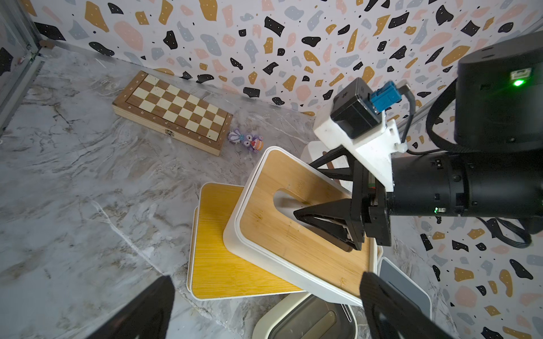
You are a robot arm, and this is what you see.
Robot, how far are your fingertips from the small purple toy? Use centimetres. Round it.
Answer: 45 cm
